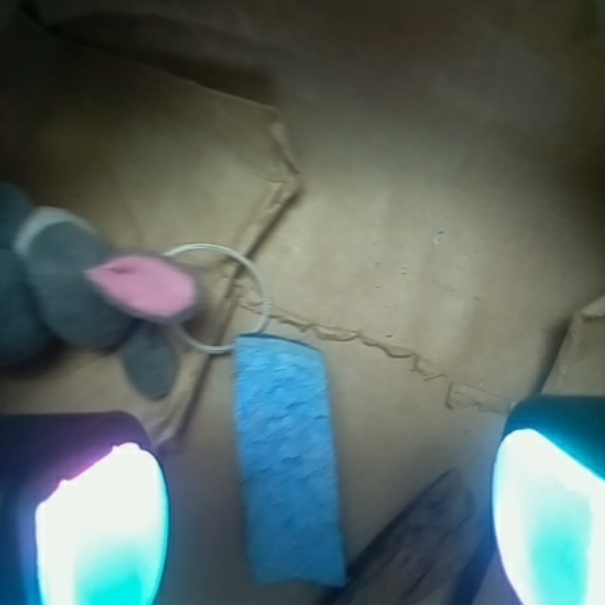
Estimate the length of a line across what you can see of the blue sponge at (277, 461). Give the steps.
Physical span ~ 2.5 cm
Edges: (239, 465), (335, 456)
Apparent span = sqrt((335 - 239)**2 + (465 - 456)**2) = 96 px
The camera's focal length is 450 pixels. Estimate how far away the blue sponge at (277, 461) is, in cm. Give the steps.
Depth = focal length * physical span / apparent span = 450 * 2.5 / 96 = 11.7 cm
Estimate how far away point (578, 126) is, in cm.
12.5
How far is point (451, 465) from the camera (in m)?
0.135
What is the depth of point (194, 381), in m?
0.131
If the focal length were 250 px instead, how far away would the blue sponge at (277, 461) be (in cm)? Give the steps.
Depth = focal length * physical span / apparent span = 250 * 2.5 / 96 = 6.5 cm
